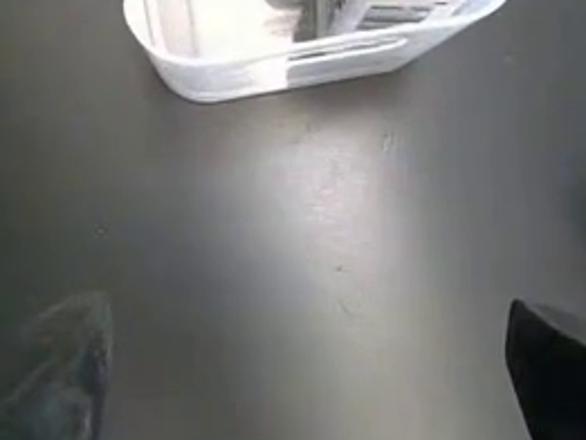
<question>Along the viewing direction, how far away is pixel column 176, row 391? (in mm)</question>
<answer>roughly 304 mm</answer>
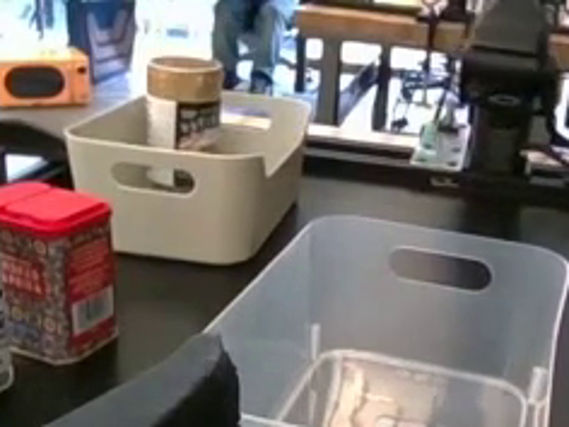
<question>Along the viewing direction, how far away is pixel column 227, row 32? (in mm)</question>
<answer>roughly 3431 mm</answer>
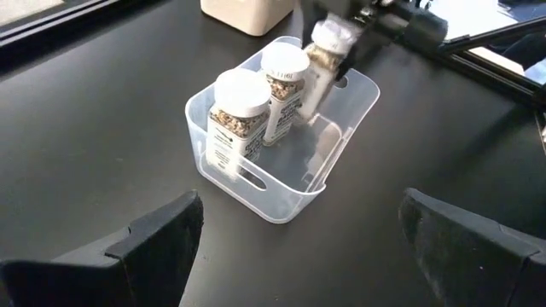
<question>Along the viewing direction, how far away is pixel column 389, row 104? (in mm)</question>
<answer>roughly 469 mm</answer>
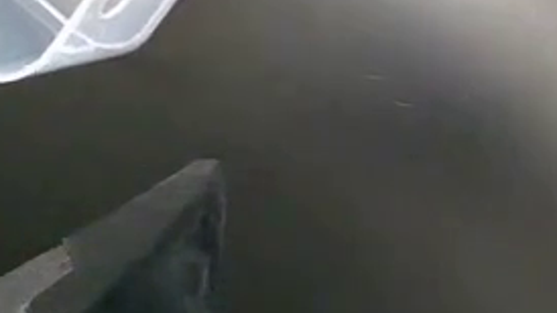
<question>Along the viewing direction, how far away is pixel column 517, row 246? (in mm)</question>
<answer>roughly 273 mm</answer>
